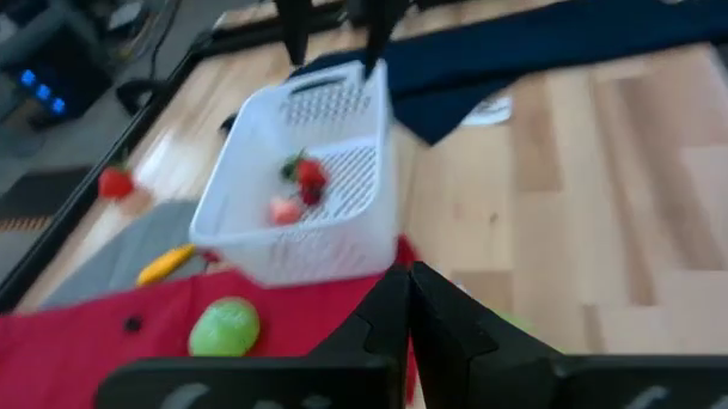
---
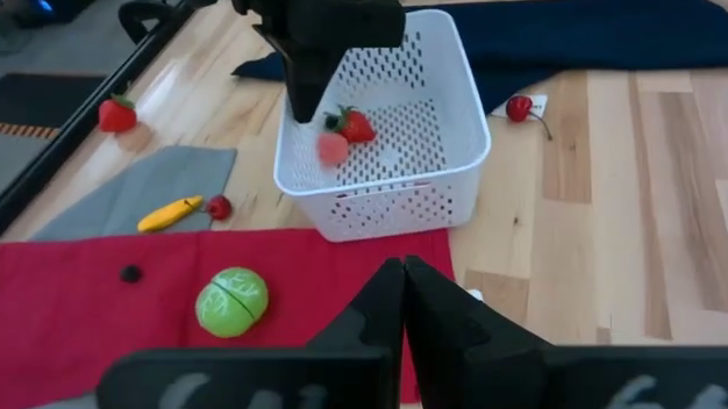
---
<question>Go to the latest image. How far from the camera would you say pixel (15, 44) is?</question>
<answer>Around 2.717 m</answer>
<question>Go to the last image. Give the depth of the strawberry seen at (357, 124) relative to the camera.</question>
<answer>Around 0.369 m</answer>
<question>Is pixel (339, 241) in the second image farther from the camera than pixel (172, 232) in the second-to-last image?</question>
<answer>No</answer>
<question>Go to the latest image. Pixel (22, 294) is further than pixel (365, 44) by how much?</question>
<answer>Around 0.118 m</answer>
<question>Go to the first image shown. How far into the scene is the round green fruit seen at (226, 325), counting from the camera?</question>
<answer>Around 0.284 m</answer>
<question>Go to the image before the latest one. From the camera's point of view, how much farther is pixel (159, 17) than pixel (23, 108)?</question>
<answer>Around 0.892 m</answer>
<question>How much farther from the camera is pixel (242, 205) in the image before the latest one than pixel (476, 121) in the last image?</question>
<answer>0.071 m</answer>
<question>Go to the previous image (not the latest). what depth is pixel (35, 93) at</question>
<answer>Around 2.949 m</answer>
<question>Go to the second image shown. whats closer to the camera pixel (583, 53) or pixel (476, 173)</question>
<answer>Pixel (476, 173)</answer>
